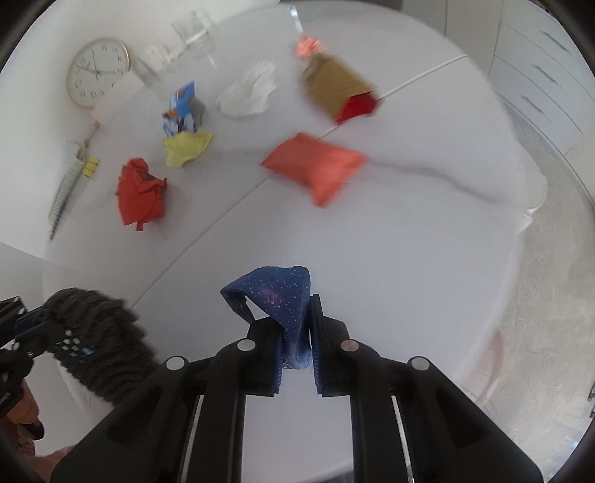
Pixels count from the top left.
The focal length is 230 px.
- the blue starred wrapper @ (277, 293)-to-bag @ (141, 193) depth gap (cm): 10.5
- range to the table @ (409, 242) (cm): 15.6
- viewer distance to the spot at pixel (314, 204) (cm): 16.7
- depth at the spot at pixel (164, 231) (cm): 22.5
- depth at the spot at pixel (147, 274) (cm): 21.6
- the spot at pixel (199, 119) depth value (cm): 26.2
